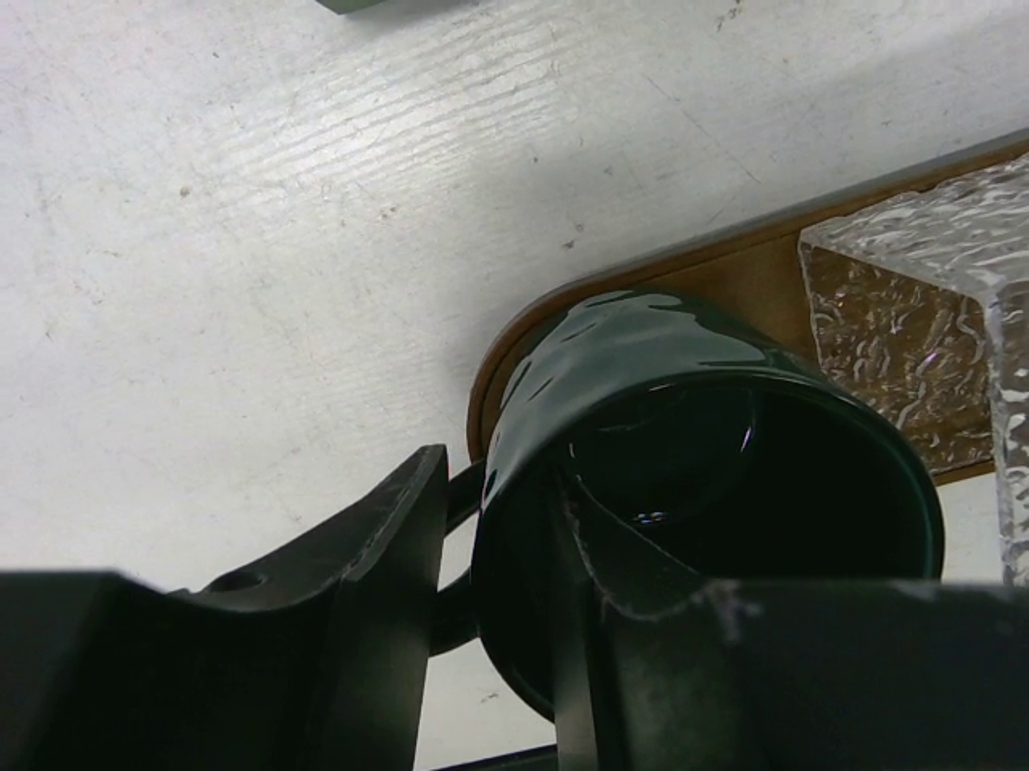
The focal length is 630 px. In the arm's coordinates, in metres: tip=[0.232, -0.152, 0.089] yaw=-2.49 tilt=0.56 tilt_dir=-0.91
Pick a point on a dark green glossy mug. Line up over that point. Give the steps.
Dark green glossy mug: pixel (677, 418)
Spot straight below the gripper: (490, 465)
Offset right in the image ≈ 0.055 m
Offset up in the image ≈ -0.007 m (as if seen from straight overhead; perspective puts the point's pixel above the landing spot)
Image right, in the arm's axes = (cos(yaw), sin(yaw)) = (cos(-2.49), sin(-2.49)) = (-0.795, -0.606)
Image up, in the arm's axes = (-sin(yaw), cos(yaw)) = (0.606, -0.795)
Move = offset right × image right + offset up × image up = 0.055 × (-0.795, -0.606) + (-0.007) × (0.606, -0.795) = (-0.048, -0.028) m
New position = tip + move = (0.232, -0.152) + (-0.048, -0.028) = (0.184, -0.180) m
Distance to move = √((-0.048)² + (-0.028)²) = 0.056 m
Lined up before the move (within 0.02 m)? 0.056 ≥ 0.02, so no
